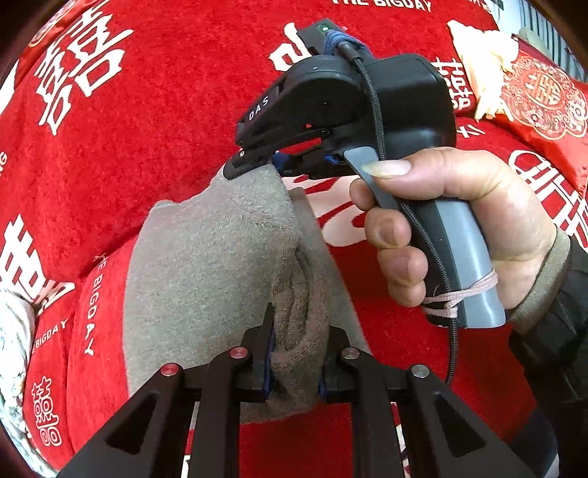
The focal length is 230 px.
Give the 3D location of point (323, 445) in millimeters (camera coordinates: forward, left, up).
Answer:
(131, -22, -156)

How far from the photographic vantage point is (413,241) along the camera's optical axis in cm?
9.5

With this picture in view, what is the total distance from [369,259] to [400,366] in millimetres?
113

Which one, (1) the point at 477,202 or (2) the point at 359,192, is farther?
(2) the point at 359,192

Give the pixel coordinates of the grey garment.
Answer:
(221, 257)

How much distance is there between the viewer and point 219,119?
286 mm

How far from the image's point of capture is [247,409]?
89 millimetres

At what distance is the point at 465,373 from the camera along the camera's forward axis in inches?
5.40

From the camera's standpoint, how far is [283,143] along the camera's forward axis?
0.13 m

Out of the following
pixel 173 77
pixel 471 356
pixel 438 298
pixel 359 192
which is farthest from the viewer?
pixel 173 77

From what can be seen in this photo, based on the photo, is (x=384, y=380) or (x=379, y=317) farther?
(x=379, y=317)

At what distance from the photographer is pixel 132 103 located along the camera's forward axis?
0.23m

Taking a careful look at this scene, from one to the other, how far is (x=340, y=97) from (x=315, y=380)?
0.12 meters

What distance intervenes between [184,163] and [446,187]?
35.2 cm

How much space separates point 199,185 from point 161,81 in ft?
0.65

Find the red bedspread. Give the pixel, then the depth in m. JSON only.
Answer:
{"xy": [165, 129], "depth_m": 0.267}

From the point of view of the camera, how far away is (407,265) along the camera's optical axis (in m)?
0.09

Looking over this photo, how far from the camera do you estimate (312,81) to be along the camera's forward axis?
0.08m

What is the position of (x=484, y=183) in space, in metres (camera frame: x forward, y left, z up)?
(0.066, -0.078, 0.028)
